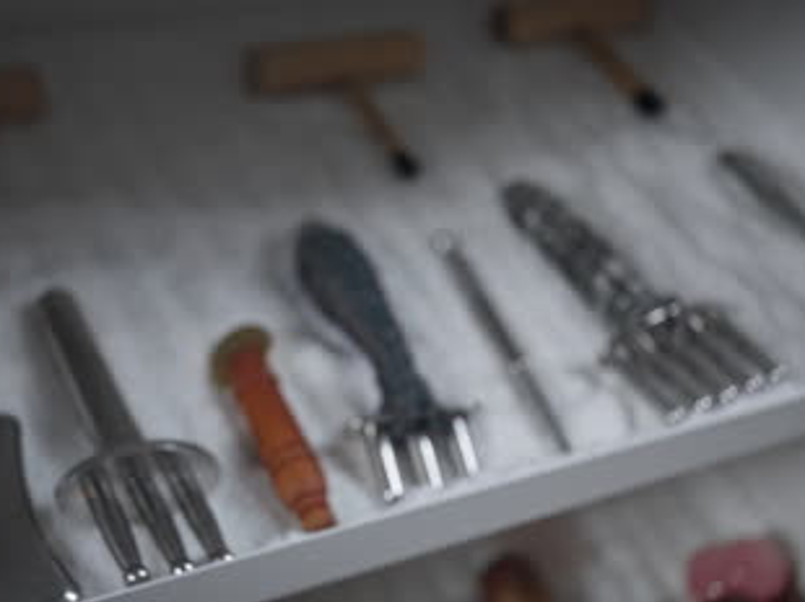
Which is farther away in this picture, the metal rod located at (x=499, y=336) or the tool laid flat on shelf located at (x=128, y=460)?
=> metal rod
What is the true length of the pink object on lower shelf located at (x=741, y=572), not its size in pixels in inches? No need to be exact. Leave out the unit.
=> 2
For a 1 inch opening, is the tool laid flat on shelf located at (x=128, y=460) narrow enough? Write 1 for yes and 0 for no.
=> 0
